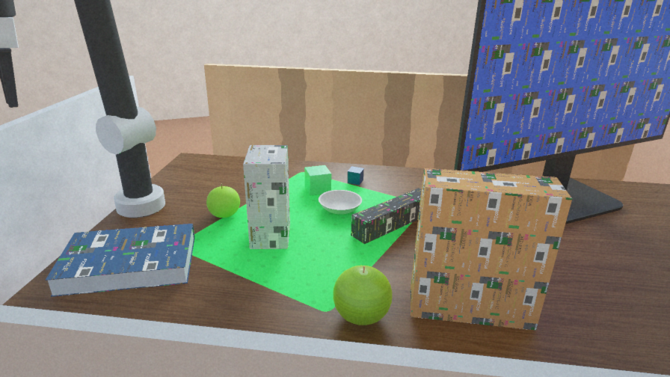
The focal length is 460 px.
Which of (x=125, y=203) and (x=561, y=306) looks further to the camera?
(x=125, y=203)

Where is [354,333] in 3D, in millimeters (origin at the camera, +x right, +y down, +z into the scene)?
(27, 199, 624)

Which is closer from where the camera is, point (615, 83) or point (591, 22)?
point (591, 22)

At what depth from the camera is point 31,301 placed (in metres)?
0.671

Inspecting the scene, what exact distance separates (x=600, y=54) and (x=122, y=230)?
934 mm

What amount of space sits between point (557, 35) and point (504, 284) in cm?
46.9

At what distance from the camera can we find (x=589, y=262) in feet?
2.583

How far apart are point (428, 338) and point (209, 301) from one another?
0.322 m

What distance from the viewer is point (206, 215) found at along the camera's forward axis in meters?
0.910

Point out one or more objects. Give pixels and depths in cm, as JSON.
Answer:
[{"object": "bowl", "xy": [340, 201], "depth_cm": 96.3}, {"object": "box", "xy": [486, 246], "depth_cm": 58.9}, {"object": "cube", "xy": [317, 179], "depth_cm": 98.4}]

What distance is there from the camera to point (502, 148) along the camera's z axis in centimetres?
85.8

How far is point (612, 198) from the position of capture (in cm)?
98.8

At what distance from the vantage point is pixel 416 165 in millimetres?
1402

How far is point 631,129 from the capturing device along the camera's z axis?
992mm

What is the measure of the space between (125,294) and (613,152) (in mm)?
1304

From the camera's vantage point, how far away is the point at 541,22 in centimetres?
77.3

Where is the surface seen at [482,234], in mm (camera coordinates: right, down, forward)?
(188, 59, 582)

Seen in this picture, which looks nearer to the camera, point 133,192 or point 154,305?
point 154,305
